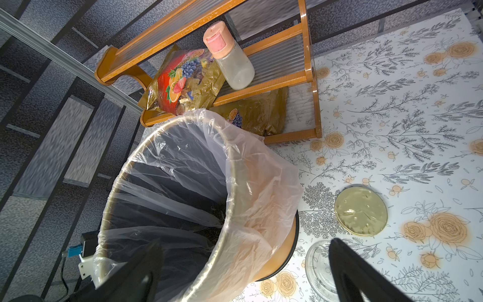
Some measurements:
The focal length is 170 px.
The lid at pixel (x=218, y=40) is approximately 4.7 centimeters in width.
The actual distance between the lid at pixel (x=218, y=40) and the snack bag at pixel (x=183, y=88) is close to 14.9 centimeters.
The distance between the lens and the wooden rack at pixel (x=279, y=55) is 36.5 centimeters.
